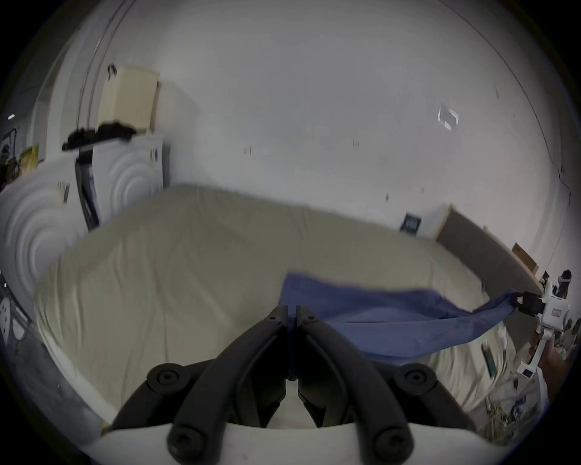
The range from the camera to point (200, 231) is 56.6 cm.
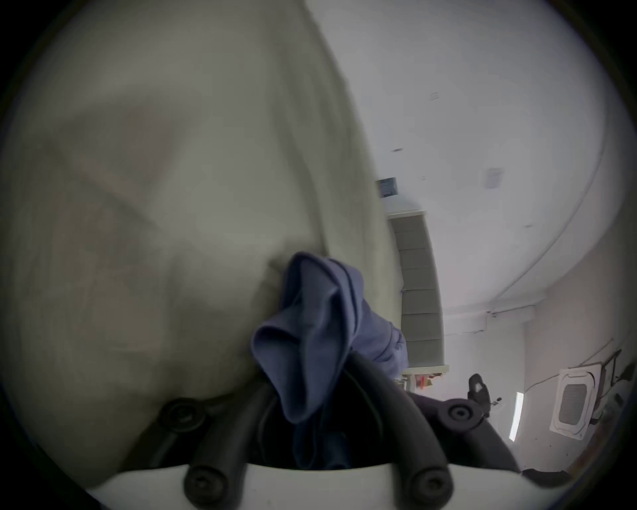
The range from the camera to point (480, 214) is 131.3 cm.
